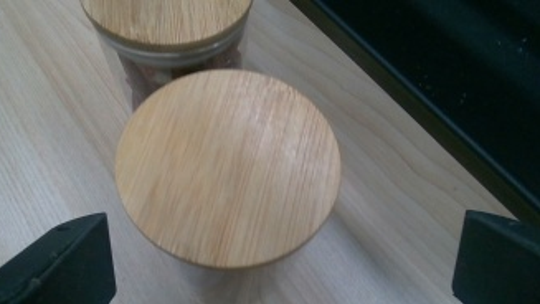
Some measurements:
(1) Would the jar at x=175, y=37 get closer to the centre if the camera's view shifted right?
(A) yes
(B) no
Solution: B
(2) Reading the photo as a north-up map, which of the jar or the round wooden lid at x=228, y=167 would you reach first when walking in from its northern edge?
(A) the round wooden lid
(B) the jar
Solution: B
